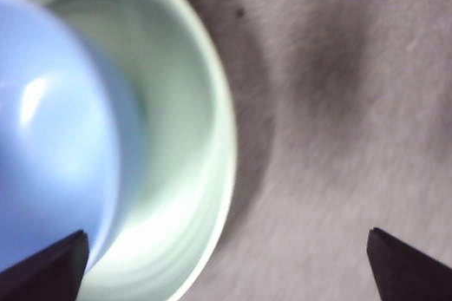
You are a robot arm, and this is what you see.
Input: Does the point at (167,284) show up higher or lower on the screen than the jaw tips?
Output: lower
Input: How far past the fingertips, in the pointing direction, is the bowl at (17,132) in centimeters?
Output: 12.1
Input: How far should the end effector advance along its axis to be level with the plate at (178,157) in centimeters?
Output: 8.8
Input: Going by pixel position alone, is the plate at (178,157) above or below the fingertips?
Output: above
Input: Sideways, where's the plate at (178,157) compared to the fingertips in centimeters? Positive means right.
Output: -2.7
